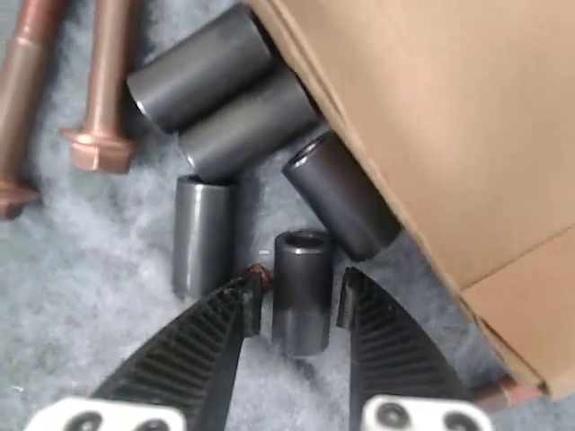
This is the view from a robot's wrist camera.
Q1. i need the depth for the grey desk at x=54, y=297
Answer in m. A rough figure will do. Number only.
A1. 0.13

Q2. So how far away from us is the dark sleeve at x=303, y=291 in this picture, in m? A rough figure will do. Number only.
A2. 0.11

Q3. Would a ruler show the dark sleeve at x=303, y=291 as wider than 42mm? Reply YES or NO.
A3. NO.

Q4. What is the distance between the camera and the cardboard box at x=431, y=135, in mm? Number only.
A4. 122

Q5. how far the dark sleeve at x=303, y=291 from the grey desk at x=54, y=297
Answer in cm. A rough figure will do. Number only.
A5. 8

